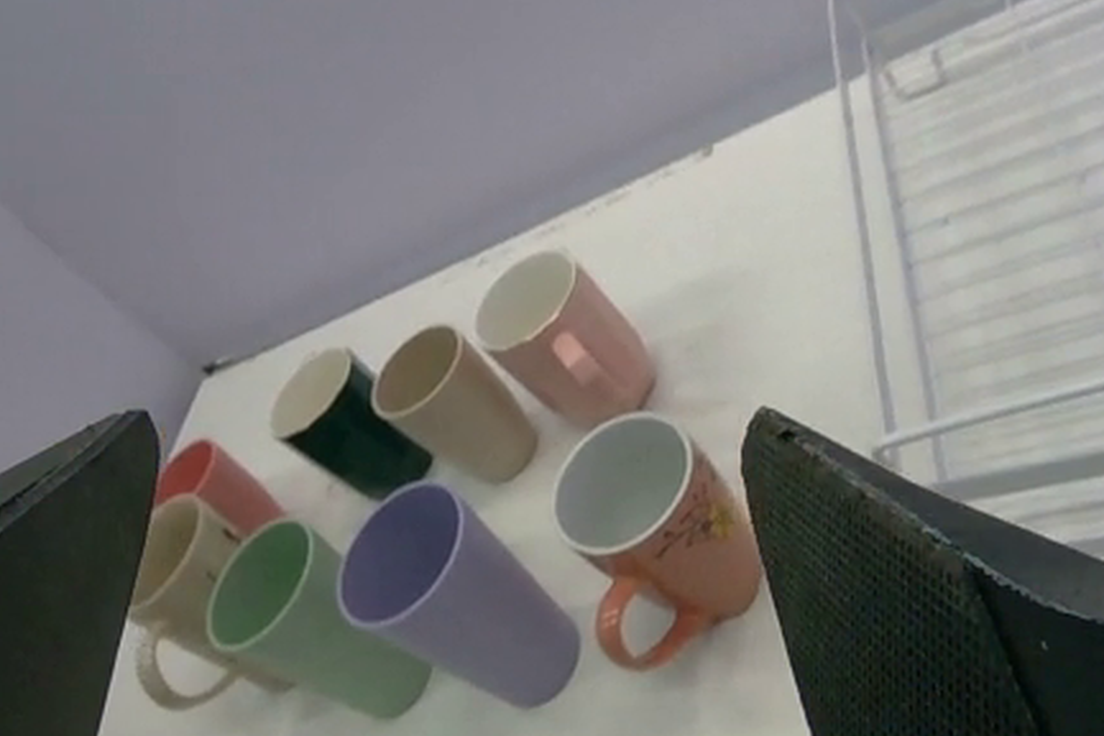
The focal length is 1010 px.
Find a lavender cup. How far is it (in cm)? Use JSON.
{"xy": [407, 573], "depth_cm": 57.6}
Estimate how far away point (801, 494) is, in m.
0.124
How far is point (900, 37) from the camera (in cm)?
71.2
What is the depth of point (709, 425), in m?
0.624
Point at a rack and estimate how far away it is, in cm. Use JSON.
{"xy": [1041, 3], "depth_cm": 67.3}
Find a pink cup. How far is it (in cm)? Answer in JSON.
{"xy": [553, 310], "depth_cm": 67.2}
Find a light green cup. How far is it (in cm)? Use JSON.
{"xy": [325, 655], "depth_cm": 58.6}
